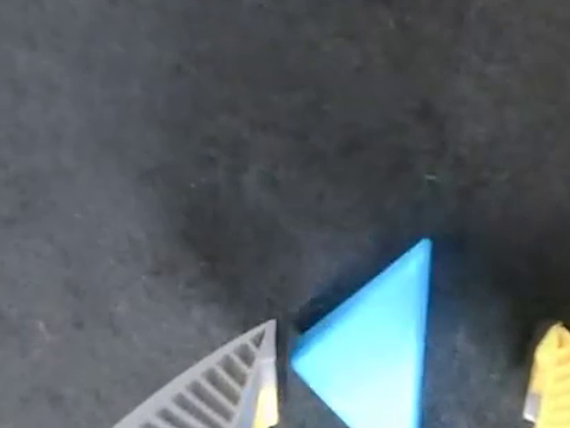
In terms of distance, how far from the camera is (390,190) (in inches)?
4.48

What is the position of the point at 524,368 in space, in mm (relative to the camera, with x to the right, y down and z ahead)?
(46, 29, 118)

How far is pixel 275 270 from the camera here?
0.12 meters

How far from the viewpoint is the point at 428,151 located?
110 millimetres

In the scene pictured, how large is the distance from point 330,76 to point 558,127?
0.04 meters

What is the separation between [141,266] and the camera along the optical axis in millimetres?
128

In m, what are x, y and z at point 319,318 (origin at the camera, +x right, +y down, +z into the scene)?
(0.007, 0.020, 0.124)

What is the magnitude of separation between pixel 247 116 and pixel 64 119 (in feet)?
0.12

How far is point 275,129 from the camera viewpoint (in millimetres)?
115

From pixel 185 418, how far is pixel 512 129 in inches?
2.80

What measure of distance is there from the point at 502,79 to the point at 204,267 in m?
0.07

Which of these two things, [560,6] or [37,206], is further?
[37,206]

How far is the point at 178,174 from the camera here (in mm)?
121

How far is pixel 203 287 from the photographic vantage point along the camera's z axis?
12.7cm

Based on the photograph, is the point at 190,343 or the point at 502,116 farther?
the point at 190,343

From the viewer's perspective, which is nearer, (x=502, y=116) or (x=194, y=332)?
(x=502, y=116)

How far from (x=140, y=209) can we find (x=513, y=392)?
0.08 meters

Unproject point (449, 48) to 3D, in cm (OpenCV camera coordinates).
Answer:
(2.7, -2.7, 10.5)

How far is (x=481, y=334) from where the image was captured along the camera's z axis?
0.387ft

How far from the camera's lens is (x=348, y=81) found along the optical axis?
0.11m

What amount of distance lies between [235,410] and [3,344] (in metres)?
0.07
